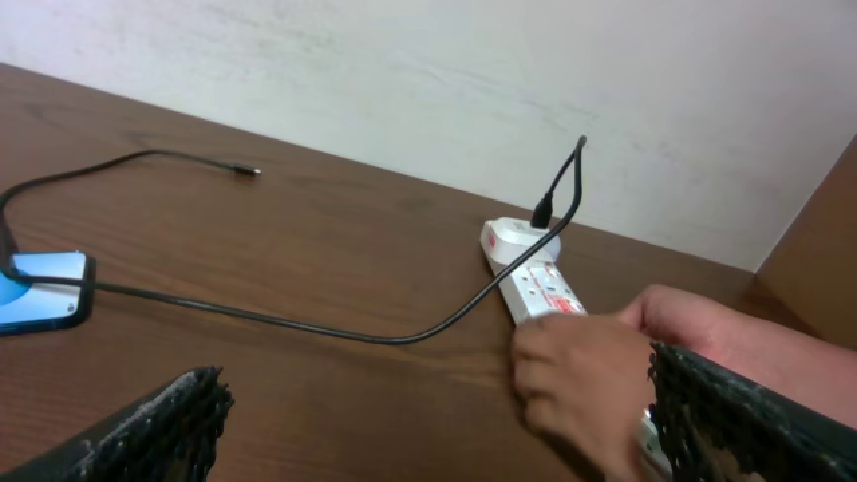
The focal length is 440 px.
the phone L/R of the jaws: Left
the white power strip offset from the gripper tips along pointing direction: 25.7 centimeters
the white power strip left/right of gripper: Right
